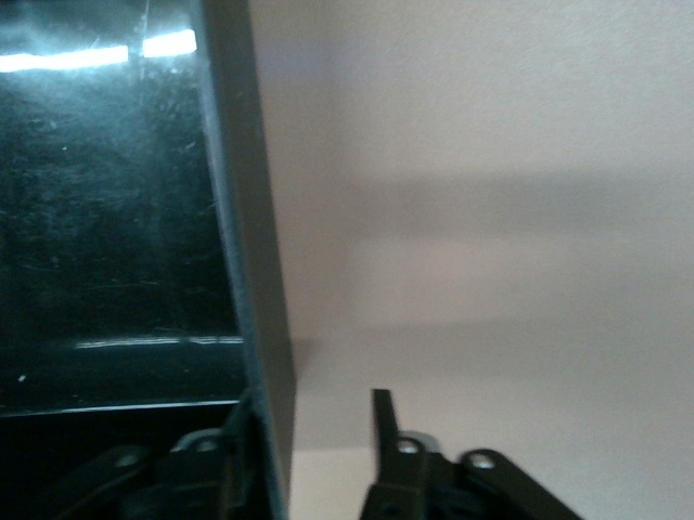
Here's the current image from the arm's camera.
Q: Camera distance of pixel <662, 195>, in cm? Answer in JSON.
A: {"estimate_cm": 20.8}
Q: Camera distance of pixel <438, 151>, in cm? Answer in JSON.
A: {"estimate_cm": 20.1}
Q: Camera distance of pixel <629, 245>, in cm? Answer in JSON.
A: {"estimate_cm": 21.6}
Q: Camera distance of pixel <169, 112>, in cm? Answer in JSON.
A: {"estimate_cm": 19.4}
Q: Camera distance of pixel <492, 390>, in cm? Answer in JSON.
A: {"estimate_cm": 24.3}
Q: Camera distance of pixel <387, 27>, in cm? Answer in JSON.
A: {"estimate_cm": 18.4}
